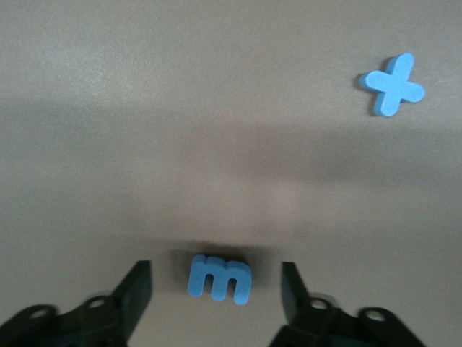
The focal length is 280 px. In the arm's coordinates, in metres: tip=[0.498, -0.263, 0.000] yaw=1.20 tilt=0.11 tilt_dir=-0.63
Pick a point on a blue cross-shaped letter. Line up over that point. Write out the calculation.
Blue cross-shaped letter: at (392, 83)
Where the gripper would land: (215, 282)
Gap right in the image ~ 0.091 m
Gap up in the image ~ 0.109 m
Image right, in the arm's axes = (cos(yaw), sin(yaw)) = (cos(1.20), sin(1.20)) = (0.362, 0.932)
Image up, in the arm's axes = (-sin(yaw), cos(yaw)) = (-0.932, 0.362)
Move = gap right * image right + gap up * image up = 0.091 * (0.362, 0.932) + 0.109 * (-0.932, 0.362) = (-0.069, 0.124) m
New position = tip + move = (0.498, -0.263) + (-0.069, 0.124) = (0.429, -0.139) m
Distance to move = sqrt((-0.069)**2 + 0.124**2) = 0.142 m
Already lined up (within 0.02 m)? 0.142 >= 0.02, so no
